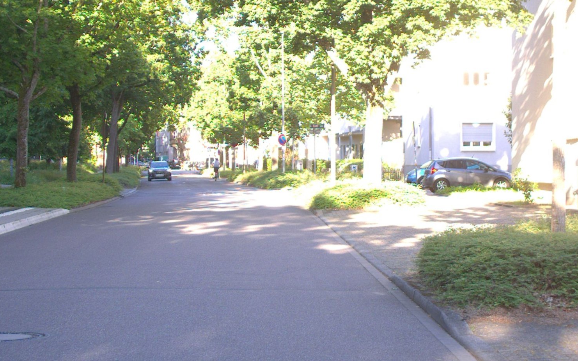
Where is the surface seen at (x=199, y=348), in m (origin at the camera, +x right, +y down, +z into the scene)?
(-0.77, 1.43, 11.44)

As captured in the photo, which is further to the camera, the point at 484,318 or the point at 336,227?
the point at 336,227

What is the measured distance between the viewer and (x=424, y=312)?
14.3 m

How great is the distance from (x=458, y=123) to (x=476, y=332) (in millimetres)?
58452

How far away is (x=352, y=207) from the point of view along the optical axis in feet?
119

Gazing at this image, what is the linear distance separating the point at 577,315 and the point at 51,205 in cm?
2580

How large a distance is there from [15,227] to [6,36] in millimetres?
13790

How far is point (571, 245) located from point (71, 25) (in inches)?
1225

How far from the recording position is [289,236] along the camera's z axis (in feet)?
86.4

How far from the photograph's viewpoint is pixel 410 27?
37.0 meters

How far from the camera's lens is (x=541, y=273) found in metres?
12.9

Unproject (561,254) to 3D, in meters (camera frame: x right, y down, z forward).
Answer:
(2.69, 0.73, 13.24)

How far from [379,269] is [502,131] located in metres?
52.0

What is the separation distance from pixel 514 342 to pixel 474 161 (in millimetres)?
46807

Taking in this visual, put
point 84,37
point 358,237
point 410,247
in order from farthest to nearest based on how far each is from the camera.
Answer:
1. point 84,37
2. point 358,237
3. point 410,247

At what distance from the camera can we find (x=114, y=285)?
1650cm

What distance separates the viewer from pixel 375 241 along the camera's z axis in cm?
2479

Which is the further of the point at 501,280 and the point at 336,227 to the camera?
the point at 336,227

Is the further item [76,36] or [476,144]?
[476,144]

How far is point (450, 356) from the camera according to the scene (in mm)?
11294

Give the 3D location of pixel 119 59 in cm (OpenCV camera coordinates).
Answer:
(-541, -384, 4253)

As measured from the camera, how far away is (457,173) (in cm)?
5801

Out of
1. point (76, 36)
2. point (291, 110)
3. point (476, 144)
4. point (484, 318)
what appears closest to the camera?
point (484, 318)
